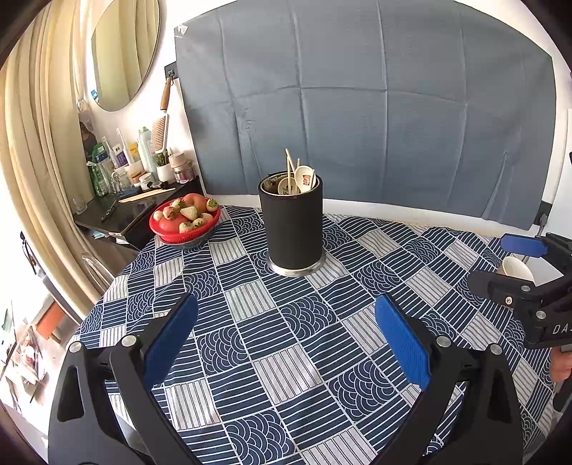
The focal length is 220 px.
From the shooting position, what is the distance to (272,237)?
37.5cm

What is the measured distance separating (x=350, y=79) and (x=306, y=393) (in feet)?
1.955

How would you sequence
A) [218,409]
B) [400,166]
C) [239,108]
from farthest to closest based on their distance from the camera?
[239,108]
[400,166]
[218,409]

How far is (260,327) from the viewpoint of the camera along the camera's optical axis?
1.045 ft

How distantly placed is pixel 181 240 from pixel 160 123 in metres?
0.376

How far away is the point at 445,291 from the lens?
1.050ft

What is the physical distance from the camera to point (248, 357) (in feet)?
0.911

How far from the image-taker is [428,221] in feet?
1.671

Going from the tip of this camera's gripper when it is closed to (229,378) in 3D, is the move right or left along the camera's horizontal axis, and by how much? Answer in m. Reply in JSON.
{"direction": "left", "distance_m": 0.077}

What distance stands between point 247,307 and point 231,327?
0.045 m

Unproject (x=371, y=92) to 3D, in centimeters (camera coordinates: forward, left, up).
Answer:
(40.2, -19.6, 32.1)

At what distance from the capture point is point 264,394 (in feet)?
0.757

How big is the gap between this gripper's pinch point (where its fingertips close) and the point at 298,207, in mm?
211

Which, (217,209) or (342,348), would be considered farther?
(217,209)

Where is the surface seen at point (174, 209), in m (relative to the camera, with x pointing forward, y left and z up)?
(0.443, 0.246, 0.051)

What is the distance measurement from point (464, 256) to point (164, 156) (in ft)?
3.045

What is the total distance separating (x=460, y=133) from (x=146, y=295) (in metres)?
0.806

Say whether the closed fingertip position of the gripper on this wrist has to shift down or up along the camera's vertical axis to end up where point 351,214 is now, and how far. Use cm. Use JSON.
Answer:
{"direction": "up", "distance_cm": 8.1}

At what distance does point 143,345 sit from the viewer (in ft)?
0.212

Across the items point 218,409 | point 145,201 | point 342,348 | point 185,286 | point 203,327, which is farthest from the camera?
point 145,201

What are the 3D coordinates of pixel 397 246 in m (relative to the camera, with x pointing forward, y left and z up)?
(0.438, -0.246, -0.031)

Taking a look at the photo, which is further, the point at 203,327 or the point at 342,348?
the point at 203,327

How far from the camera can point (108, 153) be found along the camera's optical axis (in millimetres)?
694

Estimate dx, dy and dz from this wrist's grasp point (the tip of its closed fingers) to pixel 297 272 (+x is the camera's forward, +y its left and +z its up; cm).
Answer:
(27.0, -2.2, -3.7)

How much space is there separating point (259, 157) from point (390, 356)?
0.567 m

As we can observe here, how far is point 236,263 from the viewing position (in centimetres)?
44.3

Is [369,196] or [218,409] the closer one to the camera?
[218,409]
